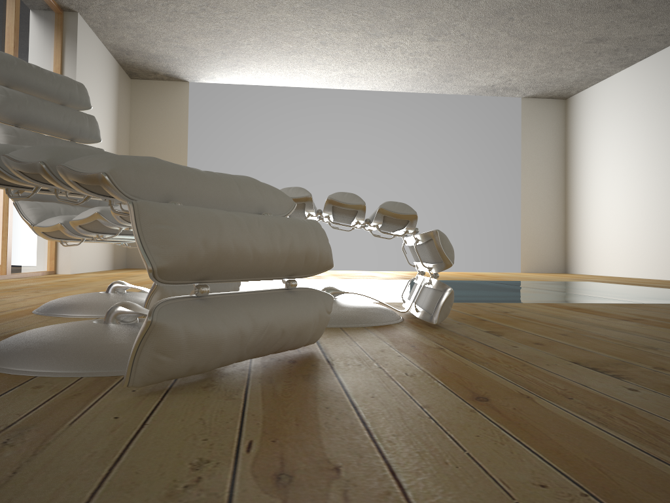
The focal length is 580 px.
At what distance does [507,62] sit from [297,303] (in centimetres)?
621

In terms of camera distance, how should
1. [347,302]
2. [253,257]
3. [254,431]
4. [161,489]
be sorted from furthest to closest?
[347,302]
[253,257]
[254,431]
[161,489]

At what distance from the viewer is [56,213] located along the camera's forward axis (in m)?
2.06

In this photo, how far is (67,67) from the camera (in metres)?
5.40

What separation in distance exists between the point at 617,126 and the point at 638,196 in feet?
3.18

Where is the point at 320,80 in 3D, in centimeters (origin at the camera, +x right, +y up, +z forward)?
(-18, 197, 748)

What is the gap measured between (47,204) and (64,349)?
1162mm

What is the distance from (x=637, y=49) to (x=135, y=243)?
20.7 feet

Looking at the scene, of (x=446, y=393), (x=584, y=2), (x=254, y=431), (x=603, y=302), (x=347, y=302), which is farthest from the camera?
(x=584, y=2)

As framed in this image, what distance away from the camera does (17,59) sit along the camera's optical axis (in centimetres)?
222

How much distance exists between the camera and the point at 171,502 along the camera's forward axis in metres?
0.51

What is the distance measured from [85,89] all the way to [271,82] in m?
5.19

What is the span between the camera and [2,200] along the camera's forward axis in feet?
14.1

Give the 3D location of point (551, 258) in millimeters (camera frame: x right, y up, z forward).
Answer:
(3019, -339, 8097)

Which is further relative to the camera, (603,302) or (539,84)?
(539,84)

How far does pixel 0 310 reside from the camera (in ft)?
6.87

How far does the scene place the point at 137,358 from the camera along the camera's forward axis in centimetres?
87

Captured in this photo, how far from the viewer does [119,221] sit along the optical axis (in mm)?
1898

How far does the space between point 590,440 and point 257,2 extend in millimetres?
5132

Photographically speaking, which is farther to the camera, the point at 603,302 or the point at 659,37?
the point at 659,37

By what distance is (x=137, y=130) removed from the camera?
7510mm

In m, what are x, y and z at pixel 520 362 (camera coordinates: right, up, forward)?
(0.39, -0.27, 1.22)

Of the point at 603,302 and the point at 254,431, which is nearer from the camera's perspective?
the point at 254,431
